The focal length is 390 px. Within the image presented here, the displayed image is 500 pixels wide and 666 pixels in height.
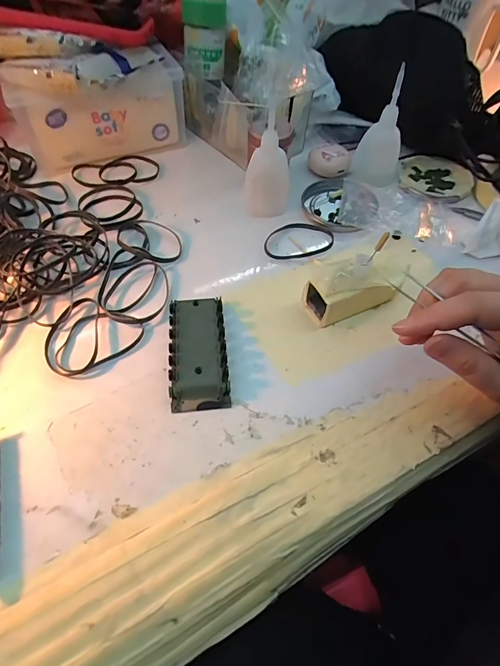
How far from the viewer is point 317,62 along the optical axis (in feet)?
1.603

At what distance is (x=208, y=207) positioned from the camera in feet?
1.351

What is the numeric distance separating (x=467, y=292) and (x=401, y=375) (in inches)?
3.66

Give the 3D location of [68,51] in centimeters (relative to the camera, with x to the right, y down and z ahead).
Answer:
(-16.2, -25.0, 34.6)

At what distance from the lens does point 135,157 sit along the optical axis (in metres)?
0.451

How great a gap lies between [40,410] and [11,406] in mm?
21

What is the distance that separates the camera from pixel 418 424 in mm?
276

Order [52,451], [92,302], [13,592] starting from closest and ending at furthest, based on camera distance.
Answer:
[13,592] → [52,451] → [92,302]

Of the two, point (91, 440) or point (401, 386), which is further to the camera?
point (401, 386)

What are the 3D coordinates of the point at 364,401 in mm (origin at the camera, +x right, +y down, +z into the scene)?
(84, 50, 285)

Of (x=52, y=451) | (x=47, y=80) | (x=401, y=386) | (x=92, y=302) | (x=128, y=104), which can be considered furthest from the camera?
(x=128, y=104)

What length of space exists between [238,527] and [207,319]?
15.4cm

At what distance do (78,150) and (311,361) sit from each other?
352mm

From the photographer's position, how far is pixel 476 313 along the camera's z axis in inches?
8.45

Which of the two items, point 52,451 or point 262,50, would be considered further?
point 262,50

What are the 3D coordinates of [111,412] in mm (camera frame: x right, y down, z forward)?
(-99, 57, 278)

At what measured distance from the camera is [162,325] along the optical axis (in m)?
0.320

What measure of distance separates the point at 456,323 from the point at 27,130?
444mm

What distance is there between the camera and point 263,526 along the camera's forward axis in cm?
23.2

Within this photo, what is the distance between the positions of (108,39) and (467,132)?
435mm

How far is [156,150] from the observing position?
0.473 meters

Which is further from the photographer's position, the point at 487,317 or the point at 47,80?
the point at 47,80

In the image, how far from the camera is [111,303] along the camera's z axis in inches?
13.27
